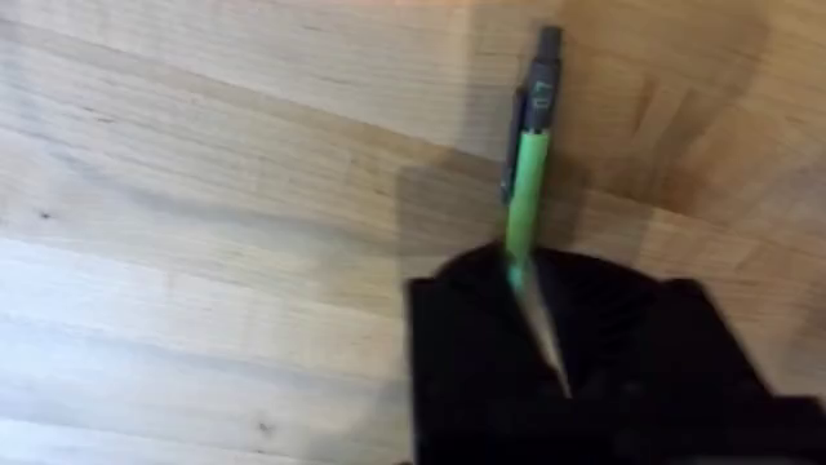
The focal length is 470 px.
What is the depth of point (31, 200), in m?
0.190
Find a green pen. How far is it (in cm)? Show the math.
Pixel: (534, 101)
Endpoints: (508, 156), (545, 162)
Size in the image = sqrt((545 - 508)**2 + (162 - 156)**2) = 37 px
Real size ~ 1.4 cm
Depth = focal length * real size / size in the image = 470 * 1.4 / 37 = 17.8 cm
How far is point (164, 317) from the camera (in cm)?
22.7
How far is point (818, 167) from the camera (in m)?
0.188
